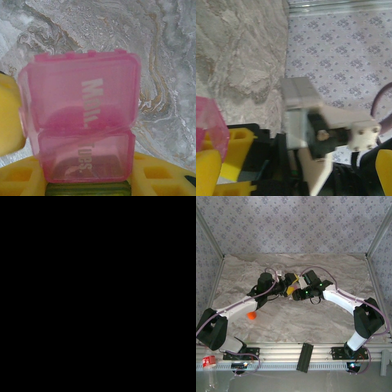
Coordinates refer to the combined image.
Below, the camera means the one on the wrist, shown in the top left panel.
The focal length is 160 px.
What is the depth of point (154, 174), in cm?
7.1
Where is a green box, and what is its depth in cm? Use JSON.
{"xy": [85, 190], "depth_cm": 6.8}
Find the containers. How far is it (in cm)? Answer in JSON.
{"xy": [83, 134], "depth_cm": 6.4}
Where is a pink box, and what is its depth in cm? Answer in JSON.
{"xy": [81, 94], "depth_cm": 6.0}
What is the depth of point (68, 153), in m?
0.065
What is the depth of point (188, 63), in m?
0.175
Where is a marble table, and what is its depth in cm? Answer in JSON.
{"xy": [175, 61], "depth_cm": 18.1}
